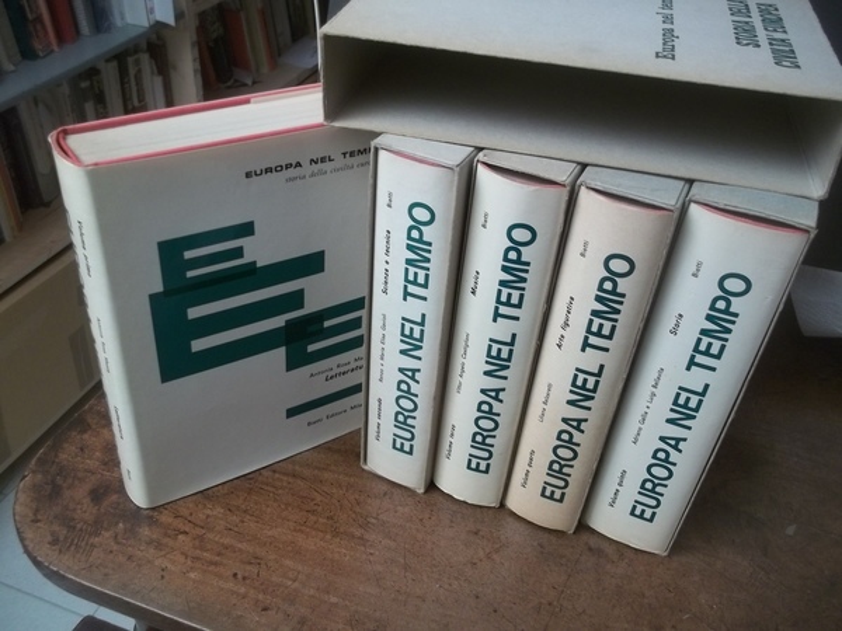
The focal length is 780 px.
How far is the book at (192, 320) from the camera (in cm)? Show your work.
Edge pixels: (197, 103), (273, 463)
Physical span ≈ 20.7 cm
Span in the image = √((273 − 197)² + (463 − 103)²) = 368 px
Distance from the camera = focal length × physical span / span in the image = 780 × 20.7 / 368 = 43.9 cm
